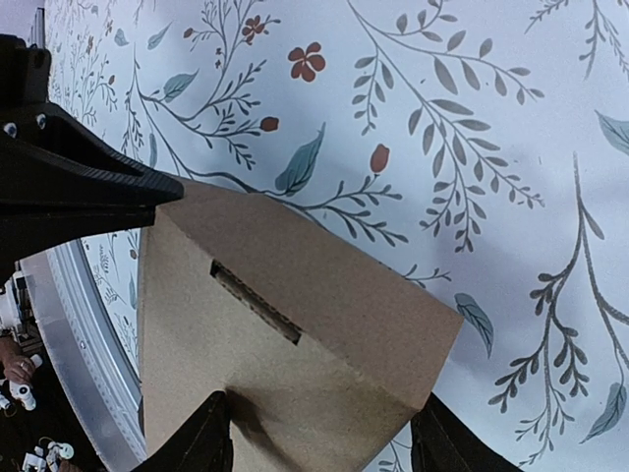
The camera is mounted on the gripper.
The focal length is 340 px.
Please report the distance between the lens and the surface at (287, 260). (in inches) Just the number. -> 3.7
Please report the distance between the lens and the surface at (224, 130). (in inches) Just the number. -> 5.7
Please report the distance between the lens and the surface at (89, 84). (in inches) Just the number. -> 9.0
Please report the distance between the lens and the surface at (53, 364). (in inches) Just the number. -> 22.7
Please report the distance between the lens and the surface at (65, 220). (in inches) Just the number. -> 3.2
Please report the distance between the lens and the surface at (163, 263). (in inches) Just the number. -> 3.8
